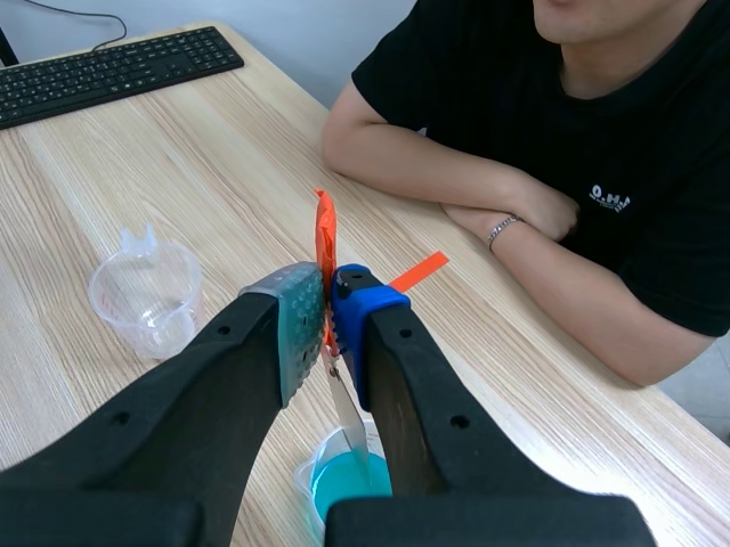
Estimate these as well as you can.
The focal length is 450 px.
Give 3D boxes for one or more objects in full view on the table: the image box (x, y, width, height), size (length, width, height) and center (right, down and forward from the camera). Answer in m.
- clear plastic cup: [88, 224, 116, 135], [0.115, 0.099, 0.088], [-0.209, 0.019, 0.443] m

